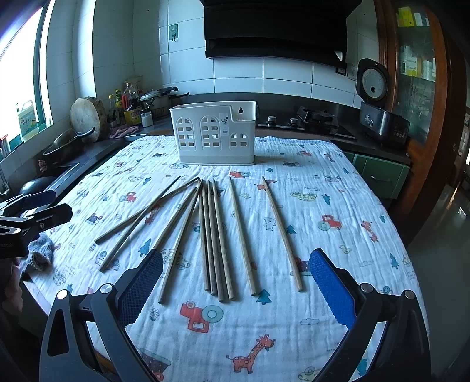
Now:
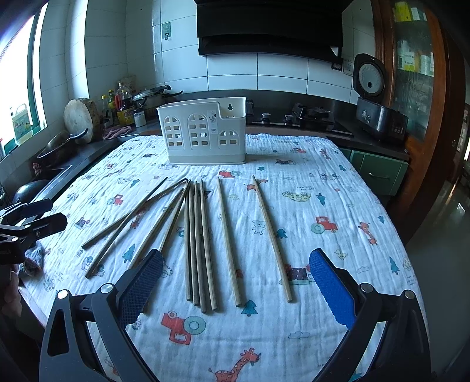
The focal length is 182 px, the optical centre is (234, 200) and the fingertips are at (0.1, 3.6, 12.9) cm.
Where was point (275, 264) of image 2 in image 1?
[286, 257]
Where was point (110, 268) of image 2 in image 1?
[125, 262]
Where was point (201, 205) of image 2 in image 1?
[214, 203]
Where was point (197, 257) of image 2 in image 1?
[213, 251]
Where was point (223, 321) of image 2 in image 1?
[240, 309]
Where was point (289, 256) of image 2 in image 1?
[299, 251]
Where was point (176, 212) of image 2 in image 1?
[191, 209]
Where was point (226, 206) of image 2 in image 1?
[238, 204]
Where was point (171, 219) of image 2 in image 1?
[187, 216]
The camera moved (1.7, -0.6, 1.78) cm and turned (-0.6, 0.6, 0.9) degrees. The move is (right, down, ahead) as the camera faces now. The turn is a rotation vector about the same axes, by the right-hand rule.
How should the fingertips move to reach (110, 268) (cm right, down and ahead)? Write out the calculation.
Same point in image 1: (125, 262)
Lens distortion: too large to triangulate
Estimated depth ≈ 19.3 cm
Right of the camera ≈ -17.1 cm
Down from the camera ≈ 9.4 cm
From the fingertips = (right, down, depth) - fingertips = (-17.1, 9.4, 19.3) - (0.1, 3.6, 12.9) = (-17.2, 5.8, 6.4) cm
Would closing now pinch that exact spot? no
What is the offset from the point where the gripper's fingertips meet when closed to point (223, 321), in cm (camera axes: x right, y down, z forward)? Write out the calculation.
Same point in image 1: (240, 309)
Lens distortion: too large to triangulate
Estimated depth ≈ 15.0 cm
Right of the camera ≈ -1.0 cm
Down from the camera ≈ 12.0 cm
From the fingertips = (right, down, depth) - fingertips = (-1.0, 12.0, 15.0) - (0.1, 3.6, 12.9) = (-1.1, 8.4, 2.1) cm
Would closing now pinch that exact spot? no
